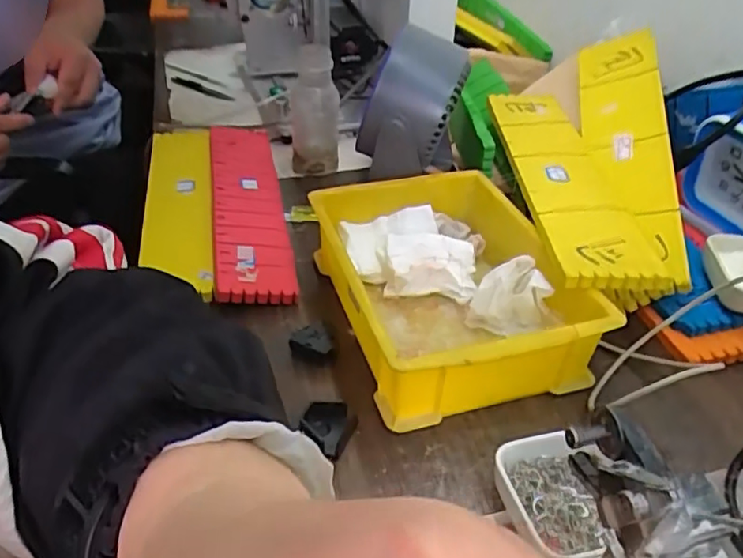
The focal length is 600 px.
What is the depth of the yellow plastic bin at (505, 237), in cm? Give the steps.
Edges: (371, 374), (623, 313)
Actual size ≈ 22.2 cm
Apparent size = √((623 - 371)² + (374 - 313)²) = 259 px
Depth = focal length · actual size / apparent size = 600 · 22.2 / 259 = 51.4 cm
